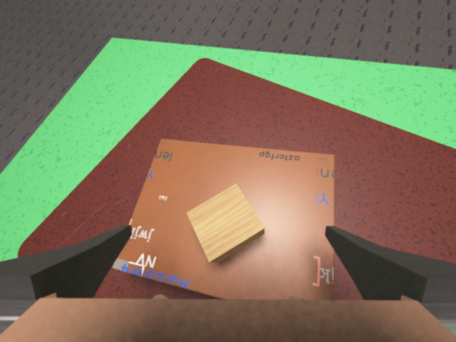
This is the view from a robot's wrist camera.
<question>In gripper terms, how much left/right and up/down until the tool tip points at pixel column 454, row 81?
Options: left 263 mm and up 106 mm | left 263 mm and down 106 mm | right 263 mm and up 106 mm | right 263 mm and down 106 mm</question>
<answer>right 263 mm and up 106 mm</answer>
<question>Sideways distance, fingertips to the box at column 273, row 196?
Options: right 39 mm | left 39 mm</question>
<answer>right 39 mm</answer>
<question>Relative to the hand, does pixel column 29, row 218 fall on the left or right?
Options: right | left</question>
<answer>left</answer>
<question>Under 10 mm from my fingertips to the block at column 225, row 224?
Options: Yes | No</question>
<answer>No</answer>
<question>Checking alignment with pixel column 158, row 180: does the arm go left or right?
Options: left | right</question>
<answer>left</answer>
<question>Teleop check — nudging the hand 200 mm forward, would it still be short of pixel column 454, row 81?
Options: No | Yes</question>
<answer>No</answer>
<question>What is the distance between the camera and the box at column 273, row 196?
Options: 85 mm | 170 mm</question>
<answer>170 mm</answer>
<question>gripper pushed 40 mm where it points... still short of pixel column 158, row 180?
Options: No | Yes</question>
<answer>Yes</answer>
